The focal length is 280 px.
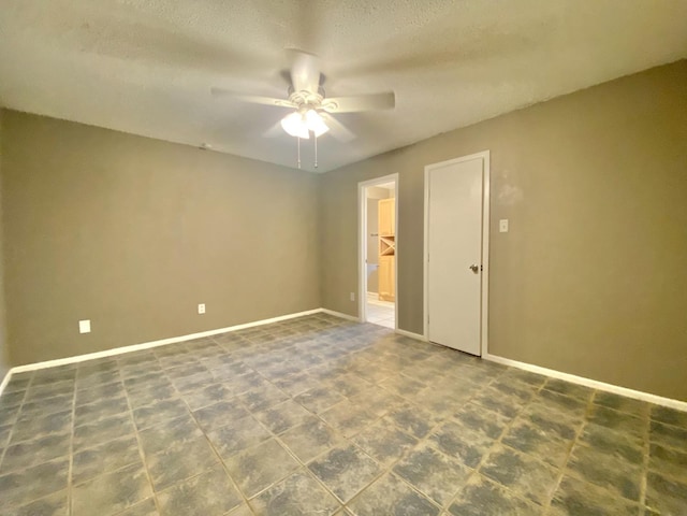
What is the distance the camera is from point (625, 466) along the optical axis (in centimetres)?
149

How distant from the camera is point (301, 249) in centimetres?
467

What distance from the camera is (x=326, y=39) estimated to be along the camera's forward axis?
1679 millimetres

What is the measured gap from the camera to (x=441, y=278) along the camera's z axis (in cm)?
325

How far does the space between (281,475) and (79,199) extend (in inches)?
129

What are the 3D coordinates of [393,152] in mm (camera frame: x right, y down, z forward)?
(659, -1397, 3676)

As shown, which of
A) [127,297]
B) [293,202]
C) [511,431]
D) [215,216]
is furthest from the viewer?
[293,202]

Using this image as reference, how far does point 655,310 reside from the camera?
6.66 feet

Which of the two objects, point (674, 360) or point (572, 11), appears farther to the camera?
point (674, 360)

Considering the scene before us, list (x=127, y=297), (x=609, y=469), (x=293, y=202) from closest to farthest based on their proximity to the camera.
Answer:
(x=609, y=469), (x=127, y=297), (x=293, y=202)

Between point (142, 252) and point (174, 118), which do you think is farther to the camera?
point (142, 252)

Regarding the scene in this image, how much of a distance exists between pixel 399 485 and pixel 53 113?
13.5 ft

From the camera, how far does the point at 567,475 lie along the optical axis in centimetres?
143

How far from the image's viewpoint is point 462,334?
3072 millimetres

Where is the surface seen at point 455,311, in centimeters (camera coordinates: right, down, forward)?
(126, 60, 313)

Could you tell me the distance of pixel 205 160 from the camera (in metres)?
3.64

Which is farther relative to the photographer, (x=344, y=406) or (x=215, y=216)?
(x=215, y=216)

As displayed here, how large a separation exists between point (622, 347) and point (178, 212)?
459 cm

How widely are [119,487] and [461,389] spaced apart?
227 centimetres

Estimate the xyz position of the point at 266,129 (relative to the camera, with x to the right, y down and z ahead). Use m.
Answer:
(-0.82, -1.37, 2.97)

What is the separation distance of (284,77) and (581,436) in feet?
10.2

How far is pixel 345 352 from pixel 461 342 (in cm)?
129

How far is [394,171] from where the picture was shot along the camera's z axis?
145 inches
